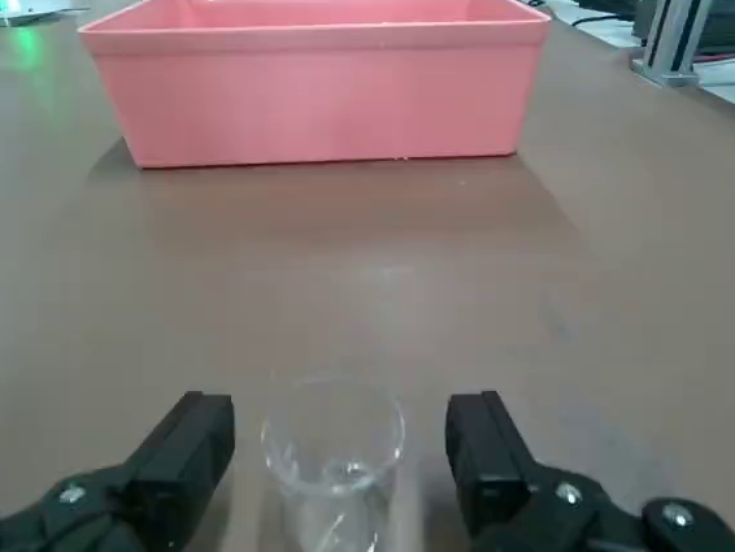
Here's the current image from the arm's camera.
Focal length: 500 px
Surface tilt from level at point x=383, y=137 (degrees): 85
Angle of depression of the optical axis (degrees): 37
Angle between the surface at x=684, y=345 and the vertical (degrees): 90
